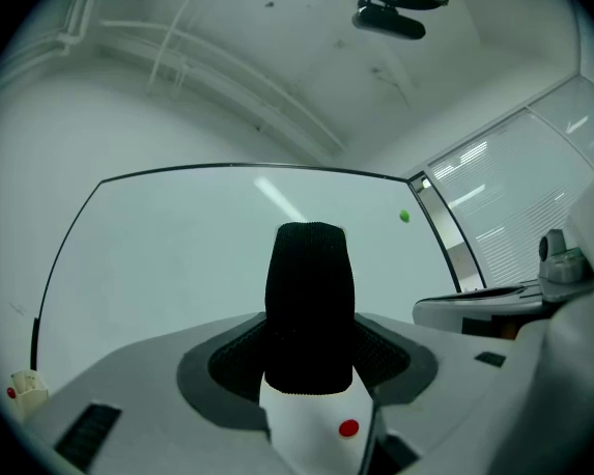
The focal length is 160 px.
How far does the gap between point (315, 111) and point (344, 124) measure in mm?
446

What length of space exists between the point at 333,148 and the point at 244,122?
127.5cm

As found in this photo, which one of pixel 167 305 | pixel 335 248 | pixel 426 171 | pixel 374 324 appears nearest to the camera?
pixel 374 324

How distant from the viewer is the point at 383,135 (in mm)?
1560

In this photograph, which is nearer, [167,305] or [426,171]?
[167,305]

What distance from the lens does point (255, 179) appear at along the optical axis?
14.19 inches

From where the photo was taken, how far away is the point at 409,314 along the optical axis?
0.721ft

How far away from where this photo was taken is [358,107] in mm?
1606

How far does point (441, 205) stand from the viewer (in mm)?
1012

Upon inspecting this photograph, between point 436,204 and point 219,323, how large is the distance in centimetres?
161.5

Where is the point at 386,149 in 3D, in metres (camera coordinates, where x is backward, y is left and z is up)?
(-1.504, -1.015, 1.018)

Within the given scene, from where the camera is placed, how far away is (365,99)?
59.03 inches

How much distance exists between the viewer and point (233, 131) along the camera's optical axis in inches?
59.39

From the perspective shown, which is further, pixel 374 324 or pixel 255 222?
pixel 255 222

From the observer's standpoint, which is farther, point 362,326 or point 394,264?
point 394,264

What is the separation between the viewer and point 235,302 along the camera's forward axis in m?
0.219

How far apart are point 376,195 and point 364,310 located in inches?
11.37

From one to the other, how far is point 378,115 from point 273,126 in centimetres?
141.4

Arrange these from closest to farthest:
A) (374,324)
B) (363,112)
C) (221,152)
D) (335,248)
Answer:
1. (374,324)
2. (335,248)
3. (221,152)
4. (363,112)

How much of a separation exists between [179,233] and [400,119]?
2307mm

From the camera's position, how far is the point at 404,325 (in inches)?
2.25

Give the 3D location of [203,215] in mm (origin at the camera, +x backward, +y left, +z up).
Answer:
(-296, 192, 46)

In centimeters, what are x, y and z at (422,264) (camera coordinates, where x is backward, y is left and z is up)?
(-27.3, -26.6, -5.9)
